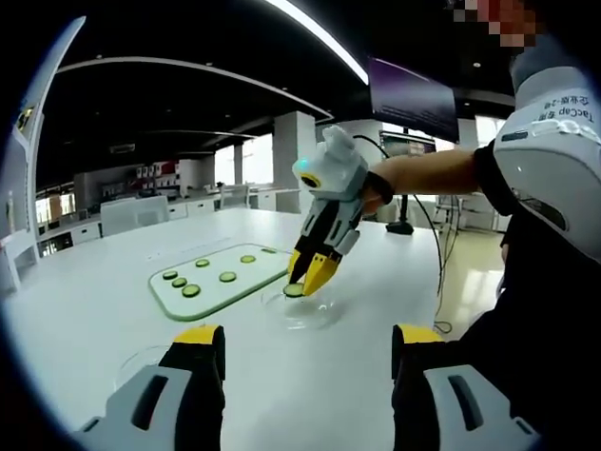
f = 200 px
In camera coordinates, the point at 337,247 has a depth of 23 cm.
In this image, the depth of the point at 448,130 is roughly 77 cm.
In camera coordinates, the point at 170,172 has a depth of 503 cm.
Seen from the camera, the point at 222,199 lies at a depth of 278 cm.
